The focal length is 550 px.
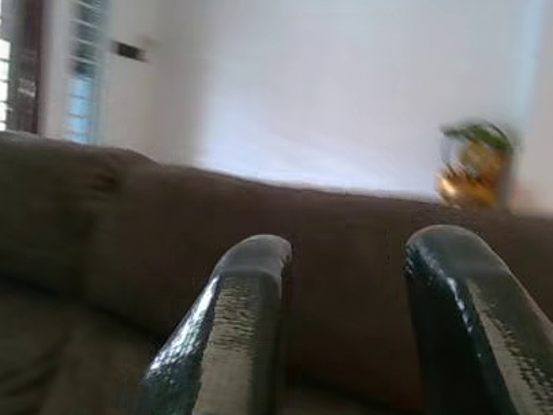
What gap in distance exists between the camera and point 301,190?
642 mm

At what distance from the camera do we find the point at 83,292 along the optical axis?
2.676 ft

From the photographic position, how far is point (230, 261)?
0.079 metres

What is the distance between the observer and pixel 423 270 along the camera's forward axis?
87mm

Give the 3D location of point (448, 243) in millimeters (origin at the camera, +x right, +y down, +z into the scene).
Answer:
(28, 6, 89)

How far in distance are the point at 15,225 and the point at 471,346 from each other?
2.850 feet

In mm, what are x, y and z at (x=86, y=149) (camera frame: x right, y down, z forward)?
(-290, -90, 858)

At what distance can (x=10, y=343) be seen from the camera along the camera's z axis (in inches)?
32.97

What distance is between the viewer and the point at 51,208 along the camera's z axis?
2.684 ft

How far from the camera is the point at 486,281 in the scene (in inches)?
2.86

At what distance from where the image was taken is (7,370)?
829mm

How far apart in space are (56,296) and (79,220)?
128 mm

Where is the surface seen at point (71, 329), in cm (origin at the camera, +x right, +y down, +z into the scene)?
(-29.7, 17.7, 81.8)

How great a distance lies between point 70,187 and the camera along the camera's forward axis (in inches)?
32.19
